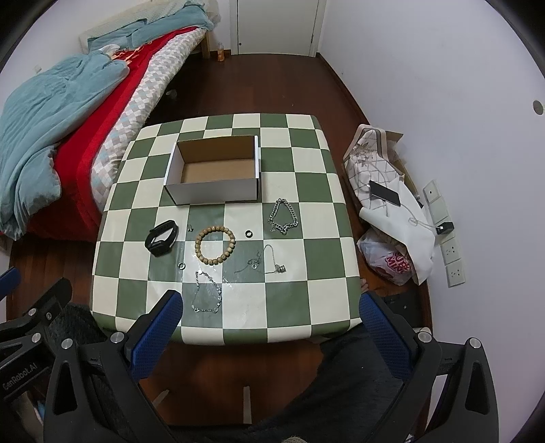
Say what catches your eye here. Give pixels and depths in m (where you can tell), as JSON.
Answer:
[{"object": "wooden bead bracelet", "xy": [215, 246]}, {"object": "open white cardboard box", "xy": [215, 170], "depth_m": 0.431}, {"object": "green-and-cream checkered table", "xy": [307, 239], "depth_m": 0.384}, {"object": "phone", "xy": [385, 193], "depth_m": 0.724}, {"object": "pendant", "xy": [280, 269], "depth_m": 0.357}, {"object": "chunky silver chain", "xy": [283, 216]}]

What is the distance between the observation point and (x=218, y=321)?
0.316 meters

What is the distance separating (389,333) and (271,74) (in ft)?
6.292

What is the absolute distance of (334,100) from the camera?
1.304 m

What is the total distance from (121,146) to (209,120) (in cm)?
28.8

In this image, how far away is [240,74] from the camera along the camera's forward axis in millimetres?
1387

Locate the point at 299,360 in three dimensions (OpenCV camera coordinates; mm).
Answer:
(103, 471, 660)

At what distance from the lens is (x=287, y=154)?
463 millimetres

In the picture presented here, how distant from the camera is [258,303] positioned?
0.333 metres

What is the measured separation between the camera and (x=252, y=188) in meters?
0.375

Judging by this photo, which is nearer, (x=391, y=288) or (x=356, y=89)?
(x=391, y=288)

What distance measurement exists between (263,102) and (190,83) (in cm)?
71.3

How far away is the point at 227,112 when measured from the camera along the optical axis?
114.7 cm

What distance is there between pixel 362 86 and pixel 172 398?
195.2 cm

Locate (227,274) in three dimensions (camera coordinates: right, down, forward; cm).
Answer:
(-7.5, 7.4, 34.9)

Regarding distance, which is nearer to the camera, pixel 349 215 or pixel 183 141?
pixel 183 141

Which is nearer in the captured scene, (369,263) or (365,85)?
(369,263)

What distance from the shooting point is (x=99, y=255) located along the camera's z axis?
338 mm
